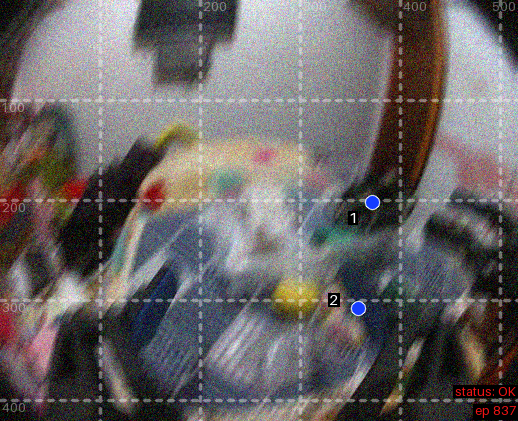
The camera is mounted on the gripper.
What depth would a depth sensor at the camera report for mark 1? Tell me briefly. Close to 25.4 centimetres.
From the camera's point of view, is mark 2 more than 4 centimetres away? yes
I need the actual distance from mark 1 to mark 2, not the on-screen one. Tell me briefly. approx 21.7 centimetres
